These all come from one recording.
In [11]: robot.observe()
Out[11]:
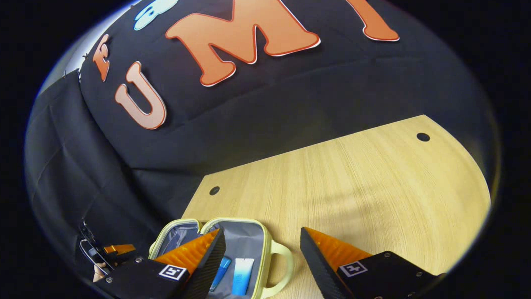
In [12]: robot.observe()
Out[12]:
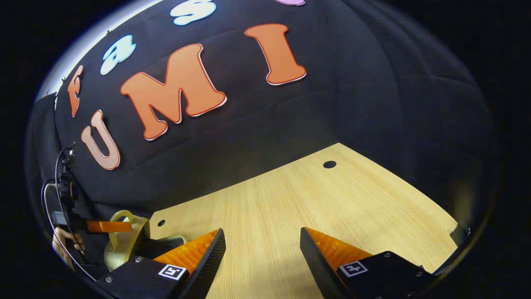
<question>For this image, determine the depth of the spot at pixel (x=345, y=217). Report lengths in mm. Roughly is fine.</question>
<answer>Approximately 346 mm.</answer>
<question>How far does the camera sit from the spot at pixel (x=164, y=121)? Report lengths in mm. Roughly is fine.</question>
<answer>476 mm, roughly.</answer>
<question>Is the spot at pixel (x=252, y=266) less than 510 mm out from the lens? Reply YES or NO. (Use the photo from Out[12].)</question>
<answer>YES.</answer>
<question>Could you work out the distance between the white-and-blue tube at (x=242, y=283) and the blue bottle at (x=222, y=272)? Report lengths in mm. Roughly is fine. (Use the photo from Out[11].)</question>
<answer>68 mm or so.</answer>
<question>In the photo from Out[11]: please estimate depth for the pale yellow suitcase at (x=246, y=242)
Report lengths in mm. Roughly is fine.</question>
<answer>335 mm from the camera.</answer>
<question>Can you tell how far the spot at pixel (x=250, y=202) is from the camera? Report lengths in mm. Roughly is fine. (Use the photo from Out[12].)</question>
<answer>It's about 544 mm away.</answer>
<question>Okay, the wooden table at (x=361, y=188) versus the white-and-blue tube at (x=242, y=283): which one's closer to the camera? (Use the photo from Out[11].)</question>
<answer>It looks like the white-and-blue tube is nearer.</answer>
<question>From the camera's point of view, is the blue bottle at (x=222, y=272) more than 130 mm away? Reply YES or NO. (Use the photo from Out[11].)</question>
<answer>YES.</answer>
